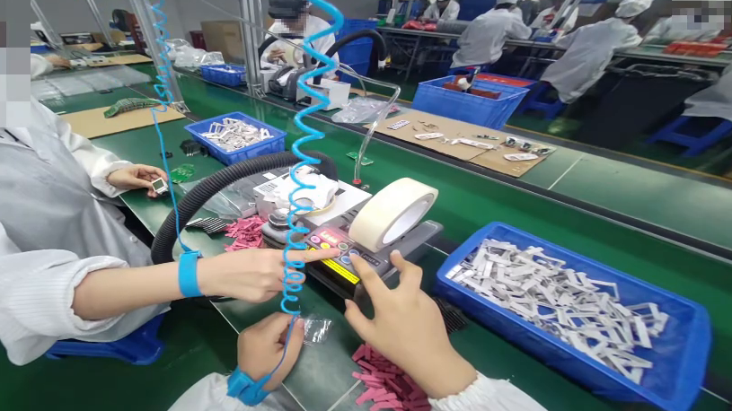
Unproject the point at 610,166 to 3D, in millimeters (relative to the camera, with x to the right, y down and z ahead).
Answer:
(657, -145, 958)

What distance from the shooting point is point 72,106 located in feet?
3.131

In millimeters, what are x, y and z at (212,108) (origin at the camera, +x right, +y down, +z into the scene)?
(-717, -613, 1198)

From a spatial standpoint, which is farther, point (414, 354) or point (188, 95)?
point (188, 95)

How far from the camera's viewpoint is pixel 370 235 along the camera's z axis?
0.957ft

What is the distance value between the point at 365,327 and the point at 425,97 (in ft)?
6.866

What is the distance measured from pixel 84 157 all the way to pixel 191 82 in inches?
39.21

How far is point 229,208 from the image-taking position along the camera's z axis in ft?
1.695

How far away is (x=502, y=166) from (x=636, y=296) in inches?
18.76

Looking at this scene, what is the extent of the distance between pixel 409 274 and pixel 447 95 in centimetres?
197.3

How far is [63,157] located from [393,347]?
680 mm

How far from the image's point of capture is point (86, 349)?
26.38 inches

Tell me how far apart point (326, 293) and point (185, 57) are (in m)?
2.075

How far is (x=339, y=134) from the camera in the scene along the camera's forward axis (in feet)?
3.474

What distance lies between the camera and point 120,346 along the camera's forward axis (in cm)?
72.9

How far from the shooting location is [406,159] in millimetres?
799

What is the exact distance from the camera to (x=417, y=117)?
3.507 ft

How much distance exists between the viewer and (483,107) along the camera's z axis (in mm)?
1906

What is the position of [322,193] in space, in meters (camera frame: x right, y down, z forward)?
(-0.064, -0.024, 0.408)
